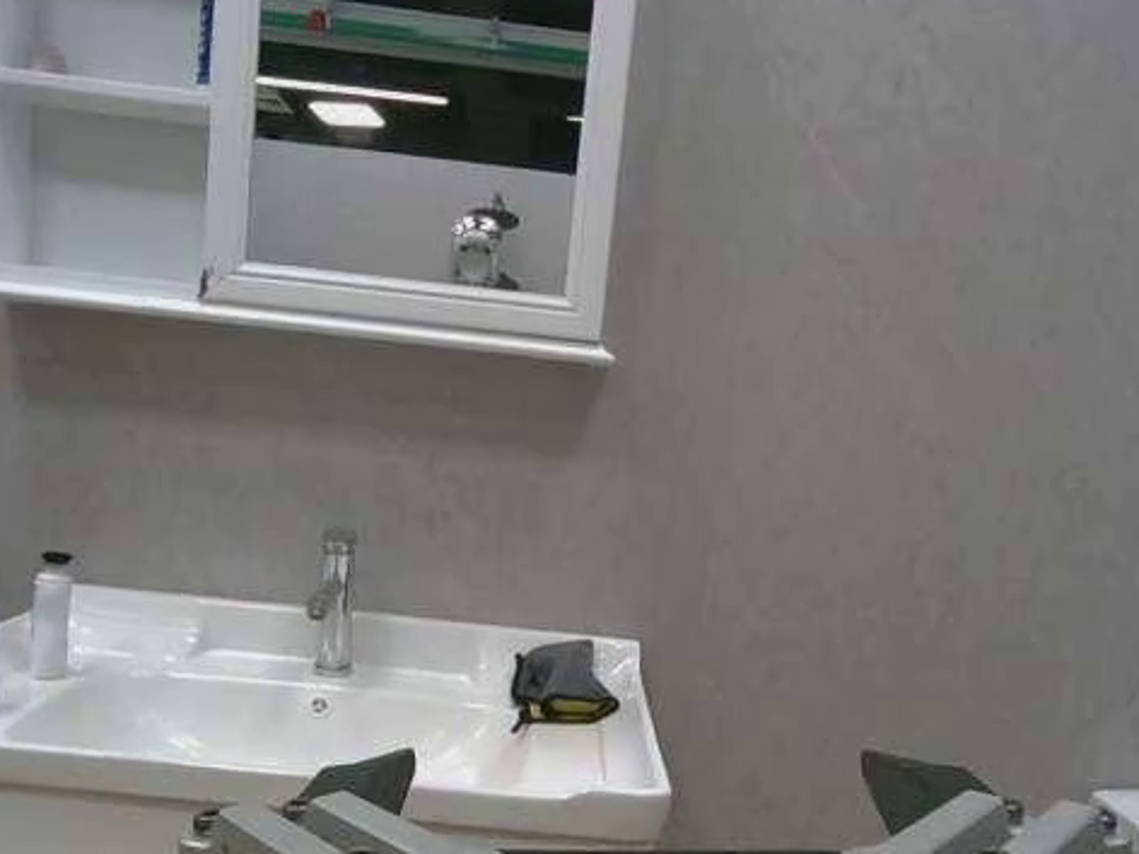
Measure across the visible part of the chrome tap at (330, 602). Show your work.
Actual size ≈ 19.0 cm
Edges: (328, 674), (333, 529)
Size in the image = √((333 − 328)² + (674 − 529)²) = 145 px
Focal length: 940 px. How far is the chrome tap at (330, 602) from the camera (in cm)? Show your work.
Distance from the camera = focal length × actual size ÷ size in the image = 940 × 19.0 ÷ 145 = 123.2 cm
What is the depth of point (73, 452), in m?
1.212
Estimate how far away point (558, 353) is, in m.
1.095
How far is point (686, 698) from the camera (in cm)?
129.2
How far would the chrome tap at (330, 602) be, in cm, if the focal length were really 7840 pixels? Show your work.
Distance from the camera = focal length × actual size ÷ size in the image = 7840 × 19.0 ÷ 145 = 1027.3 cm
